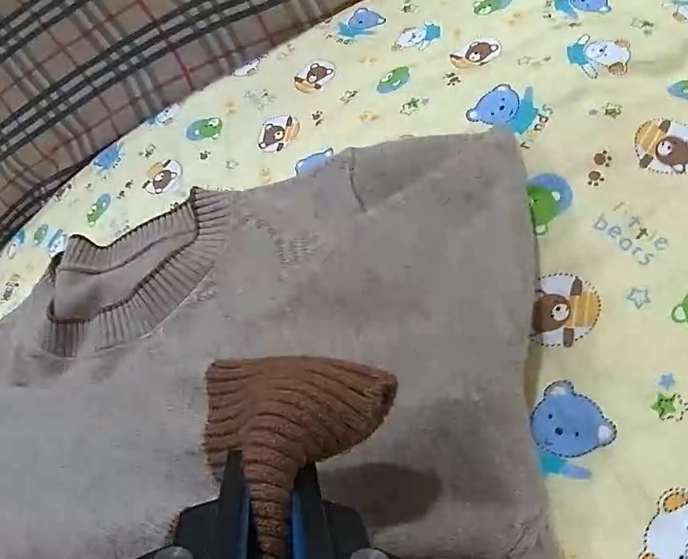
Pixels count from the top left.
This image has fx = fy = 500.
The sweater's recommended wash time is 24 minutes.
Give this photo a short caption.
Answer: Gripper holding brown knitwear over a sweater
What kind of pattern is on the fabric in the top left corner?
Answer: Plaid
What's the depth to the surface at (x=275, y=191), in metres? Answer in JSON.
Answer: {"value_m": 0.286}
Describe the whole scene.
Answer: A greyish-beige sweater lies on a pale yellow sheet printed with cartoon bears, stars and paw prints. In front of it, a dark gripper pinches a piece of brown ribbed knit fabric. A tan checked fabric fills the top left corner.
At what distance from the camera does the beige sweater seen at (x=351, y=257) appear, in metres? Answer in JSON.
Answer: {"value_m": 0.222}
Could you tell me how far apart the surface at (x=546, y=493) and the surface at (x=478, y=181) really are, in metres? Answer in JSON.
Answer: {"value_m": 0.124}
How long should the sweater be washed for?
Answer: 24 minutes
